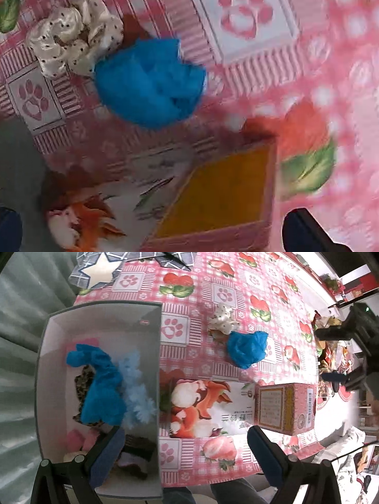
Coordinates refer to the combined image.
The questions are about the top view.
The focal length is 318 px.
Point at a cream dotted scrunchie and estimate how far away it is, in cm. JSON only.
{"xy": [74, 37], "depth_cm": 25.3}
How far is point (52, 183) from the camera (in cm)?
36.4
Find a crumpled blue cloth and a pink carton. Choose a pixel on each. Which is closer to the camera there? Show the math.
Crumpled blue cloth: pixel (148, 89), depth ≈ 21.0 cm
Pink carton: pixel (215, 245), depth ≈ 14.3 cm
Compare the depths: 14.3 < 21.0
Closer: pink carton
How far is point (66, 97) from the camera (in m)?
0.326
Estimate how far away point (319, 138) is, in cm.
24.2
